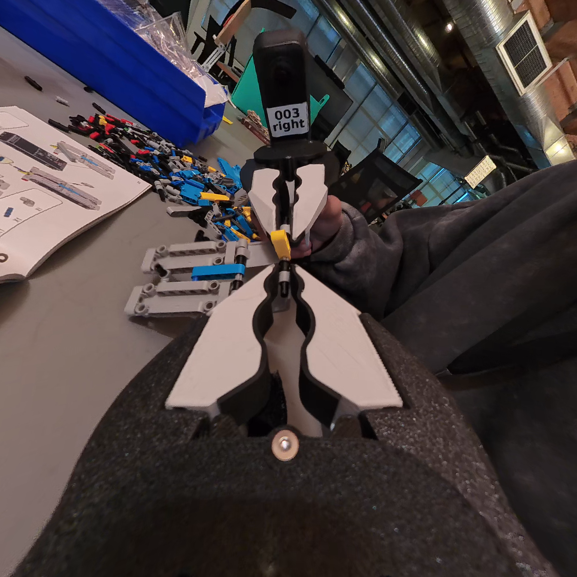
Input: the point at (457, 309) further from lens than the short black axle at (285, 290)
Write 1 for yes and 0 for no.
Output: 1
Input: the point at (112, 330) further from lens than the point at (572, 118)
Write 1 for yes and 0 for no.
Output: 0
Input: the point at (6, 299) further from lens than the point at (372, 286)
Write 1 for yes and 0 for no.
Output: 0
